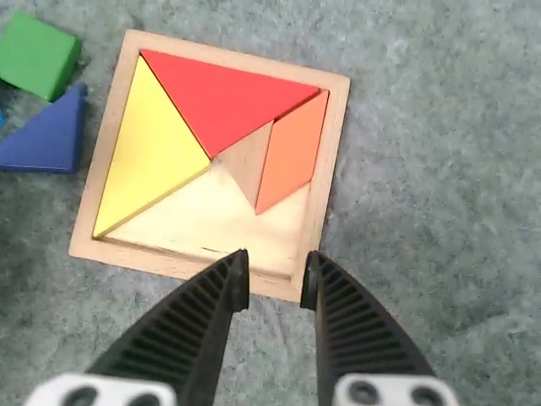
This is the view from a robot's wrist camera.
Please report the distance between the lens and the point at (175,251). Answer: 20.3 cm
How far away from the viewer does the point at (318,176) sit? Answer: 20.4 cm
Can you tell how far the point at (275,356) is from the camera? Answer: 19.5 cm
